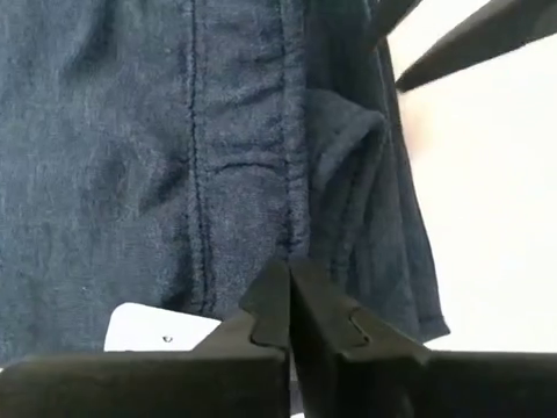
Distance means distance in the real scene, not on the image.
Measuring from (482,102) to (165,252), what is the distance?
0.156 meters

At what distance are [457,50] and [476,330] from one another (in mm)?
118

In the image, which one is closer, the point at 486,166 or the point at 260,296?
the point at 260,296

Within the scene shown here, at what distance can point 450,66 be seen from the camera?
112mm

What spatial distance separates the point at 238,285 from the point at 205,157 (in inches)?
1.43

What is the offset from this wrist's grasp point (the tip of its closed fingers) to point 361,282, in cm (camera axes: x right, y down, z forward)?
(2.5, 0.5, 1.4)

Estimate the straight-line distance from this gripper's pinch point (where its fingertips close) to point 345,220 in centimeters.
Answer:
2.6

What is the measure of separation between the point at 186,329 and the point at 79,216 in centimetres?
4.8

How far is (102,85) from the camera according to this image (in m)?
0.109

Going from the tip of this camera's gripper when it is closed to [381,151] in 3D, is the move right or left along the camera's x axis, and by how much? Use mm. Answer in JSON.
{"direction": "right", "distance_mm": 32}

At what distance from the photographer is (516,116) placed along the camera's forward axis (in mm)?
177

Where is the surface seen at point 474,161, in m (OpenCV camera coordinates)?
(0.086, -0.021, 0.173)

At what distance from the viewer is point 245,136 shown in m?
0.104

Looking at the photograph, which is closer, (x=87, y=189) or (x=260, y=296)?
(x=260, y=296)

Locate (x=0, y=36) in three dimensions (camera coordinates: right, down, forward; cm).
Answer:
(-9.0, -5.6, 11.3)

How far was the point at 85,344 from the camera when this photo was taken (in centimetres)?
11.1

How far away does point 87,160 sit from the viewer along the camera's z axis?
0.107 m

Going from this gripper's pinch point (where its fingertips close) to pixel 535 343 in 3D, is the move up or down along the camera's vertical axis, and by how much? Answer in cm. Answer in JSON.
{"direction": "down", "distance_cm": 3.9}

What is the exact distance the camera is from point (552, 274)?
0.173 m

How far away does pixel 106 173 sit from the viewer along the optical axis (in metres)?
0.106

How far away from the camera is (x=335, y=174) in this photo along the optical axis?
11.7cm

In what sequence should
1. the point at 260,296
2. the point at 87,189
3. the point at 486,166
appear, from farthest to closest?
1. the point at 486,166
2. the point at 87,189
3. the point at 260,296

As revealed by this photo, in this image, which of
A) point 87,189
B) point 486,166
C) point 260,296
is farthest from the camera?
point 486,166

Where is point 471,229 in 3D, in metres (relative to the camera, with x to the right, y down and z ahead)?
(0.084, 0.009, 0.171)

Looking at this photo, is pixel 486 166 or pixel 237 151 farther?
pixel 486 166

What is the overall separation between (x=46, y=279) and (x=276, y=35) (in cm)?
10.2

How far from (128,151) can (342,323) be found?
0.076 meters
